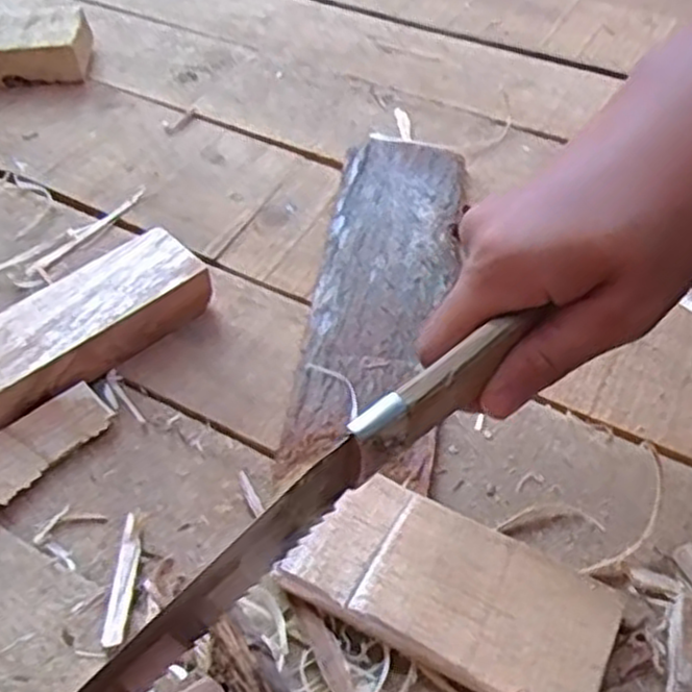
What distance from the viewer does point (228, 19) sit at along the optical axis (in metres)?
0.643

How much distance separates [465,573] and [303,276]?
20.2 cm

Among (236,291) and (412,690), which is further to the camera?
(236,291)

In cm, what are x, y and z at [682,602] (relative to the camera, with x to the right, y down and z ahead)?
(13.3, 10.2, 31.2)

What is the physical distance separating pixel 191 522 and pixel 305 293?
14.7 cm

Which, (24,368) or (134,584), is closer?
(134,584)

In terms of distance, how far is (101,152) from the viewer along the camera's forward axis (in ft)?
1.760

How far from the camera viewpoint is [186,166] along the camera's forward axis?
0.528 m

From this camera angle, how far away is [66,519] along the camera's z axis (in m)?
0.366

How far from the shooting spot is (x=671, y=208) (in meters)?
0.243

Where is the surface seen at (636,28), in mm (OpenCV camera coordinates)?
(228, -249, 614)

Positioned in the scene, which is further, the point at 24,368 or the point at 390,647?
the point at 24,368

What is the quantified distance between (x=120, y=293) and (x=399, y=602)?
0.212 meters

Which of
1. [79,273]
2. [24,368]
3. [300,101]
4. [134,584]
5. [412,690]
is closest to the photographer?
[412,690]

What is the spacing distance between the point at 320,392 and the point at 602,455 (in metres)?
0.138

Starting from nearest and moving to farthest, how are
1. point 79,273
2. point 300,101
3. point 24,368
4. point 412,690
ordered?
1. point 412,690
2. point 24,368
3. point 79,273
4. point 300,101

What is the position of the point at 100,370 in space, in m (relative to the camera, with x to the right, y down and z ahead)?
(-0.125, 0.012, 0.412)

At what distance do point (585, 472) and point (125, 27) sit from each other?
49.9cm

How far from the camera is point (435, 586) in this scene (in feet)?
1.040

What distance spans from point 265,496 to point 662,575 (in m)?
0.175

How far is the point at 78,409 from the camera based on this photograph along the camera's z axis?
0.394 m

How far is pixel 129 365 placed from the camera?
421mm

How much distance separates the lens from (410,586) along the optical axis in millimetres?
317
